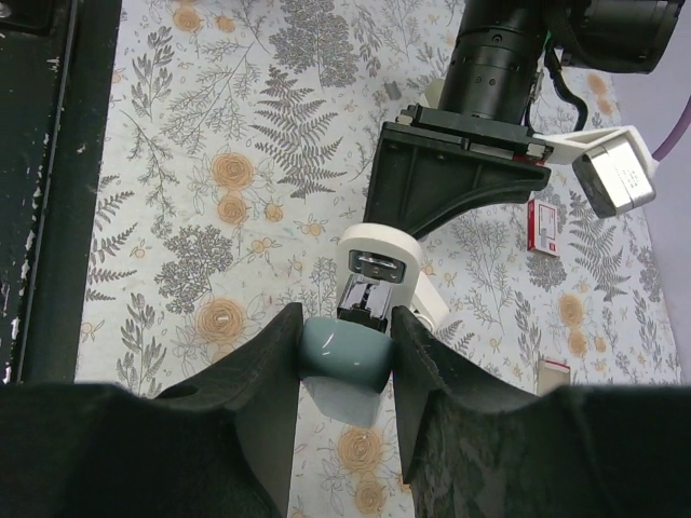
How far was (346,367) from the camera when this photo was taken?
0.117 meters

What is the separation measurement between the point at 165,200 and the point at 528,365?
1.374ft

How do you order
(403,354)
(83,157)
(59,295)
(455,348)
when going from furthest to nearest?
(455,348), (83,157), (59,295), (403,354)

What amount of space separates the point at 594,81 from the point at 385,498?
0.677 meters

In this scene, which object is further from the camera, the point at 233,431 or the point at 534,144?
the point at 534,144

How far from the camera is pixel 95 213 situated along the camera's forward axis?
0.361m

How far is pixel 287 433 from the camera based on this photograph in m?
0.111

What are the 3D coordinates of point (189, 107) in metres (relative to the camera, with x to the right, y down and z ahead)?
(-0.158, -0.155, 0.416)

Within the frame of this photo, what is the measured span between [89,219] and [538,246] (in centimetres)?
47.8

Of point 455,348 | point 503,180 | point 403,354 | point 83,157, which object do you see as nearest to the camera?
point 403,354

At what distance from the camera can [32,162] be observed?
0.354 m

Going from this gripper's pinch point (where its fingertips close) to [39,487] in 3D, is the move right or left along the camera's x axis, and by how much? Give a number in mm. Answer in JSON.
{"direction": "left", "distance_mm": 21}

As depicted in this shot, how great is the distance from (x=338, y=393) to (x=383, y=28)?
0.530m

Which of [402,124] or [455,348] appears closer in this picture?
[402,124]

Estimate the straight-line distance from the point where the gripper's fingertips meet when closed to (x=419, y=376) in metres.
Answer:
0.061

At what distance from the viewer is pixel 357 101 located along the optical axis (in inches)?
19.25

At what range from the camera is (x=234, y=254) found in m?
0.394

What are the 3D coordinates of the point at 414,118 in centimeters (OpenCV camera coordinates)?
(4.0, -9.0, 25.9)

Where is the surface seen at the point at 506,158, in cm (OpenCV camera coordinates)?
(9.1, -6.1, 24.4)

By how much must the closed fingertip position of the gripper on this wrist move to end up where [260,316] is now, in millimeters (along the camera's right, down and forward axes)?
(-80, 30, 238)

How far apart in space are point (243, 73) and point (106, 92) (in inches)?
5.28

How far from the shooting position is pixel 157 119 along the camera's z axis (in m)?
0.401

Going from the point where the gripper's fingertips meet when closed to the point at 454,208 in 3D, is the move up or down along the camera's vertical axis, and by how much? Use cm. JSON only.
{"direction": "up", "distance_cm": 5.2}

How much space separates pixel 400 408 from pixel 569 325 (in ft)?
1.533

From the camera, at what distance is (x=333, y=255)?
0.428m

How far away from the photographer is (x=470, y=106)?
0.852 feet

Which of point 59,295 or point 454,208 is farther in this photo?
point 59,295
